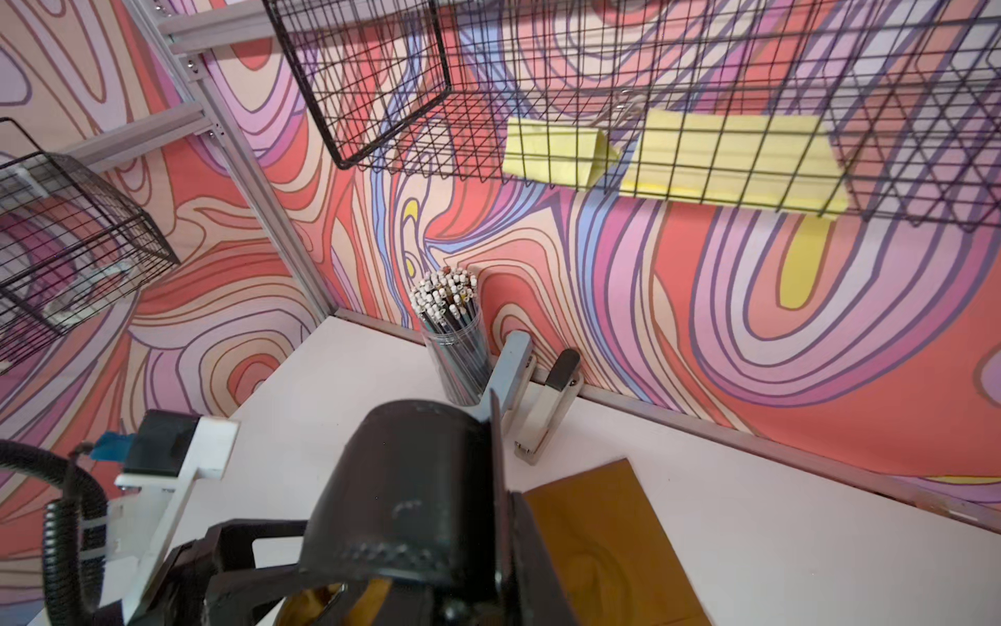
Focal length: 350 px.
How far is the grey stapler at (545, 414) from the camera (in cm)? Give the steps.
Real size ≈ 15.1 cm
Edges: (522, 458), (579, 354)
Size in the image = √((579 − 522)² + (458 − 354)²) = 119 px
Distance = focal length × real size ÷ size in the image = 350 × 15.1 ÷ 119 = 44.4 cm
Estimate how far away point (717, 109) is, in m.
0.282
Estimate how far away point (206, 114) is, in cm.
51.2
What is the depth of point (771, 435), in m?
0.442
